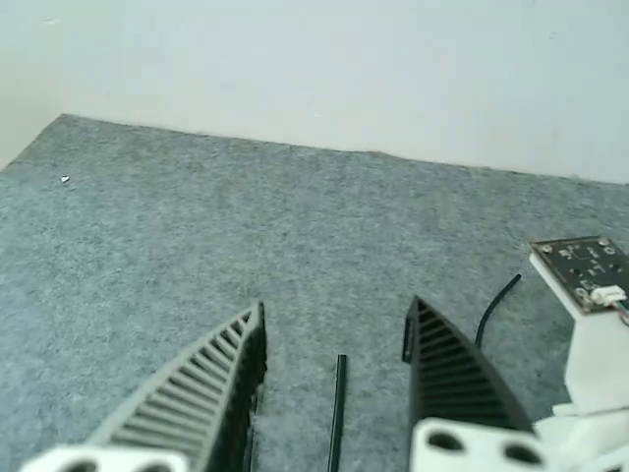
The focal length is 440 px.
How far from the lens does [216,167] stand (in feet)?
1.482

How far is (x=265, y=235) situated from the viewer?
38.5cm

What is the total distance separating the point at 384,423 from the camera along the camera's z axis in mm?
274

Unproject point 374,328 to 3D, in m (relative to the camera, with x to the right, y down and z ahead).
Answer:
(0.045, 0.066, 0.318)

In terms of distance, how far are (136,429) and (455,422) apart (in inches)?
2.29

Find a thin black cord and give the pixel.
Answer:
(336,412)

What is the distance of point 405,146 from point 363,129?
0.046 metres

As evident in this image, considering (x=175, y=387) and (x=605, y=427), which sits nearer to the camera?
(x=175, y=387)

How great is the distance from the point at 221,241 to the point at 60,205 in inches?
6.72

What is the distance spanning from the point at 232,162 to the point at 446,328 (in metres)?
0.380

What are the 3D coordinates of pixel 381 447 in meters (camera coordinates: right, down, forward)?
(0.041, 0.126, 0.265)

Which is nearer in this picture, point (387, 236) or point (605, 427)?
point (605, 427)

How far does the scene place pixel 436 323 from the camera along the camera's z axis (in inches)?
4.41

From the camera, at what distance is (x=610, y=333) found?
19.8 cm

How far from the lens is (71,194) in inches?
17.06

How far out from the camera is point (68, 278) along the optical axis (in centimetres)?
36.3

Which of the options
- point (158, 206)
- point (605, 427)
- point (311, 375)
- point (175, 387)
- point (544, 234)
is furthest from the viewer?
point (158, 206)

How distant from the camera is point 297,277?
0.353 m
